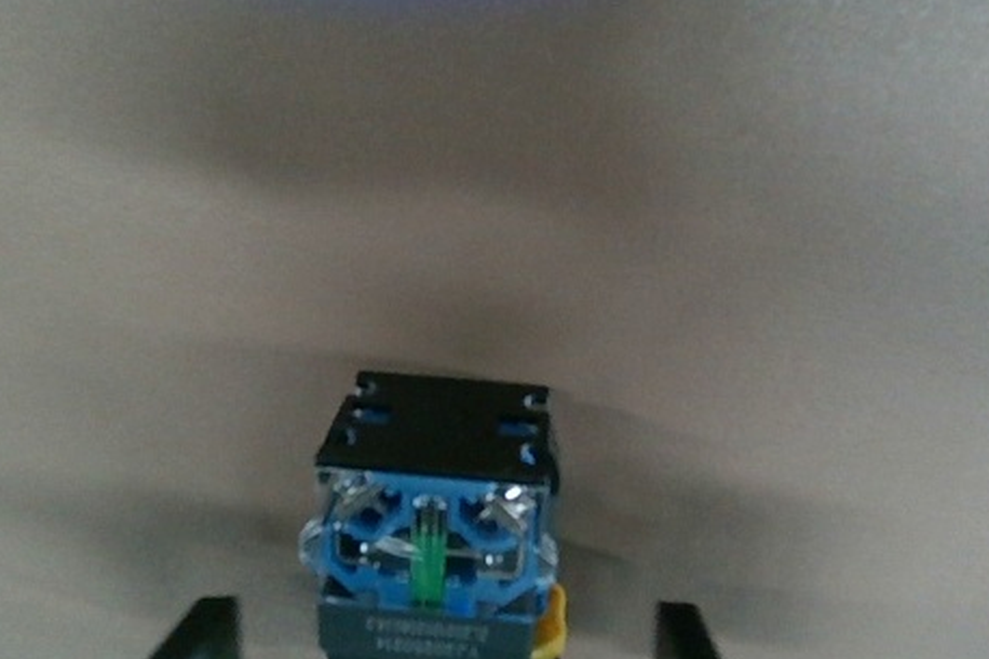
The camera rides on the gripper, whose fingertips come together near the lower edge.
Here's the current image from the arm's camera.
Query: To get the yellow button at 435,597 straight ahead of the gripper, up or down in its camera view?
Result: up
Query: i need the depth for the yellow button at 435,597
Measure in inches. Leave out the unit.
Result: 4.8
